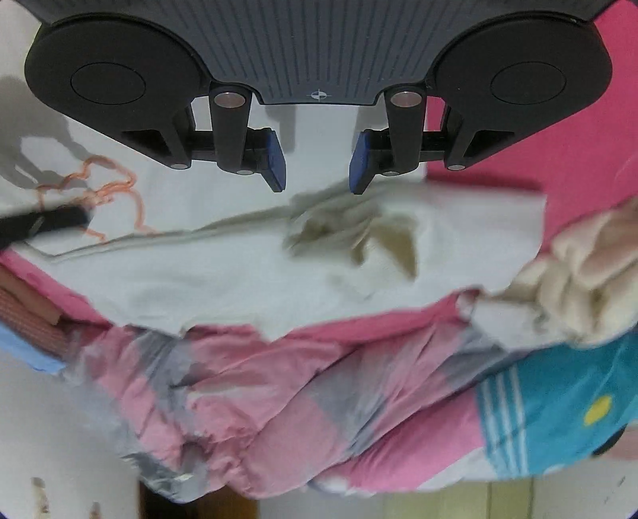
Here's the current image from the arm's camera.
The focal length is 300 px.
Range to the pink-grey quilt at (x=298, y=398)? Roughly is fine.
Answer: 0.50 m
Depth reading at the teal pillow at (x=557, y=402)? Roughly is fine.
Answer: 0.30 m
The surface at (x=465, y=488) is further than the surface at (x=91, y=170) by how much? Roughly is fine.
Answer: 1.15 m
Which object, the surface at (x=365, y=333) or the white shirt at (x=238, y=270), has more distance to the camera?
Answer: The surface at (x=365, y=333)
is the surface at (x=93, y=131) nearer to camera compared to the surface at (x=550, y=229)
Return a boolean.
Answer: True
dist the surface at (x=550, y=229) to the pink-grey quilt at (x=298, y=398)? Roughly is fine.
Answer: 0.47 m
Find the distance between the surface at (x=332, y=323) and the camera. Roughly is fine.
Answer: 0.42 m
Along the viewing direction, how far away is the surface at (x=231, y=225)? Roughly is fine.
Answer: 0.23 m
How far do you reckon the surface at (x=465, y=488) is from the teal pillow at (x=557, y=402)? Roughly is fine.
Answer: 1.72 m
